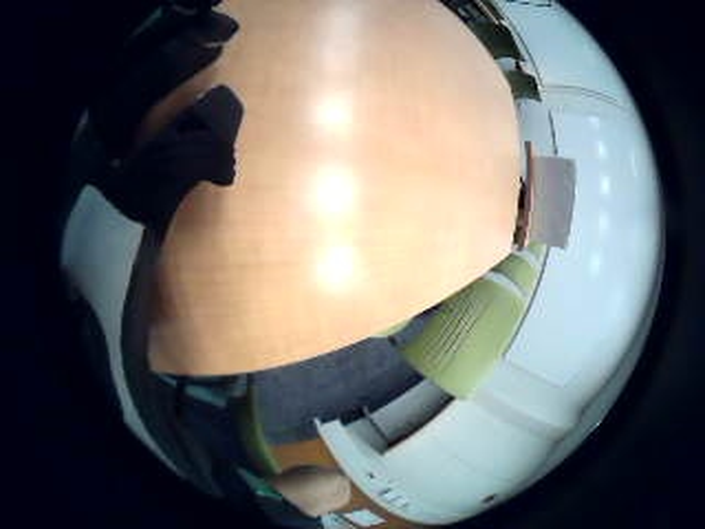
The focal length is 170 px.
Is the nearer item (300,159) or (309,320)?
(300,159)

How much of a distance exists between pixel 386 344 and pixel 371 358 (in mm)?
205

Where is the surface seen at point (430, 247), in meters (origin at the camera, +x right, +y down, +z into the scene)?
(0.055, -0.005, 0.120)

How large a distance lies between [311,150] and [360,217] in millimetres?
38

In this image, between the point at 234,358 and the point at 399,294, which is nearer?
the point at 234,358

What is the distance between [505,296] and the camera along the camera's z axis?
0.494 metres

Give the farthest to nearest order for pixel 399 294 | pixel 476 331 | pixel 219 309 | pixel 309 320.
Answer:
1. pixel 476 331
2. pixel 399 294
3. pixel 309 320
4. pixel 219 309

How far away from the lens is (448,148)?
0.343 ft

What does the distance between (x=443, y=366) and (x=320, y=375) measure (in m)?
1.130

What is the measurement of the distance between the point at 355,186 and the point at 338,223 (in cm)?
2.0

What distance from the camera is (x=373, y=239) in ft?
0.294

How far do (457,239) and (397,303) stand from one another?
0.084 metres

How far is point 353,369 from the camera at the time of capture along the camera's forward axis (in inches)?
54.57

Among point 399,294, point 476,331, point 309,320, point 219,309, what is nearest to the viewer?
point 219,309

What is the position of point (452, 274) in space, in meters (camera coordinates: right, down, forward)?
(0.094, 0.020, 0.151)

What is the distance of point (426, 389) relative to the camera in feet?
8.338

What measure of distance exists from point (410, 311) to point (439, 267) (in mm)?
45

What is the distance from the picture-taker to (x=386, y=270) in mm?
101

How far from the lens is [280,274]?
68mm

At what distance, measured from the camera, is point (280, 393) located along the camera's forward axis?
1.030 metres

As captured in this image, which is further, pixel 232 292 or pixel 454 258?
pixel 454 258

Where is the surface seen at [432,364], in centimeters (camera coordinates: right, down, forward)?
(28.8, 42.5, 53.0)

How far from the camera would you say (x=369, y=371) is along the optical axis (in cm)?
151.8
